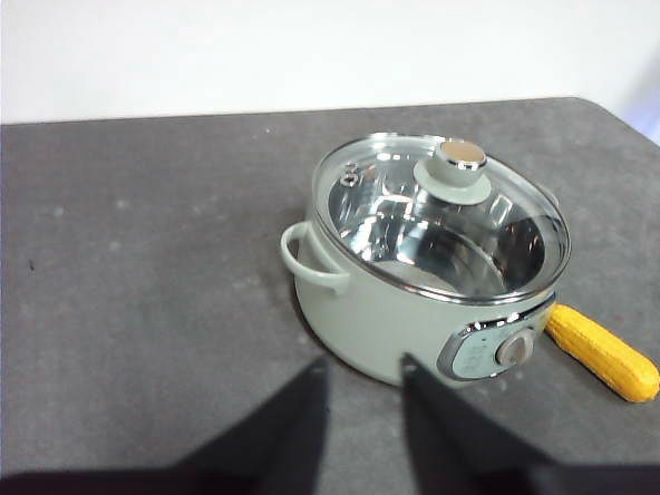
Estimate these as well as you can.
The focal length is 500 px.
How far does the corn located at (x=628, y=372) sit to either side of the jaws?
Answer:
About 10.0 in right.
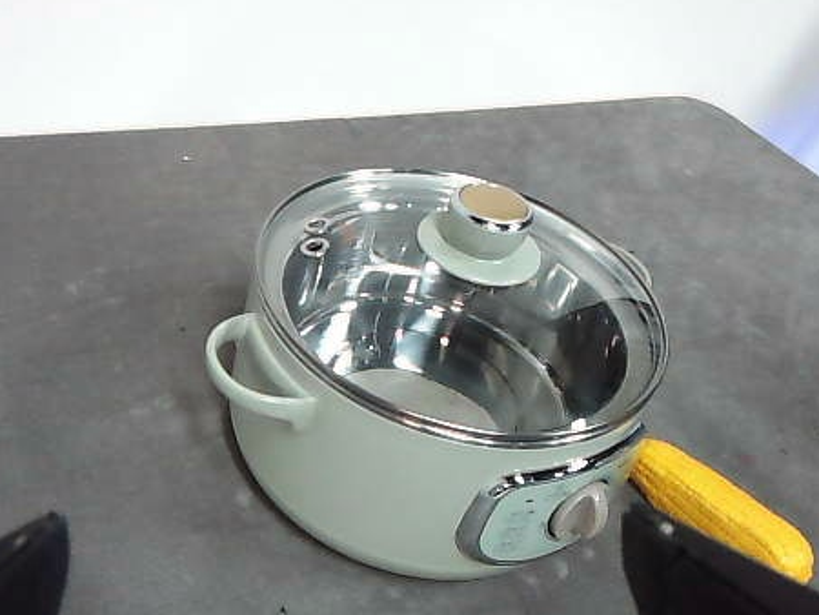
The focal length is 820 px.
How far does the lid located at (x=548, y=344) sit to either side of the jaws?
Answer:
About 5.3 in right.
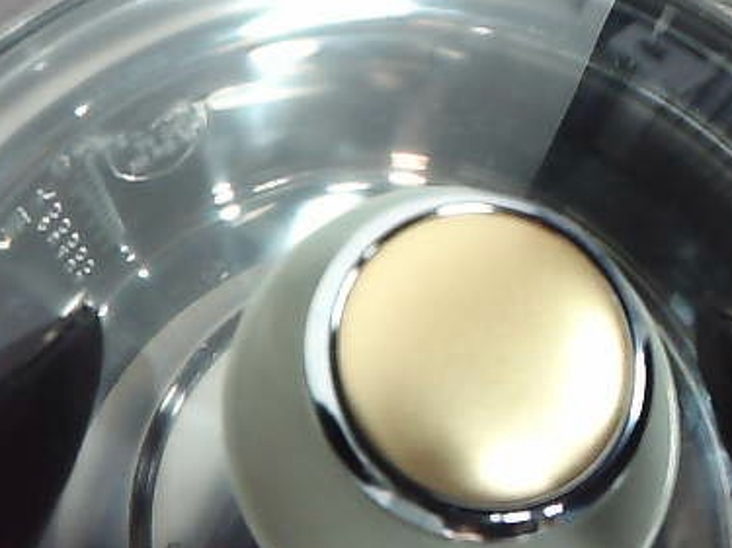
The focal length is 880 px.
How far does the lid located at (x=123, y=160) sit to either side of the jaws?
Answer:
About 2.5 in left.
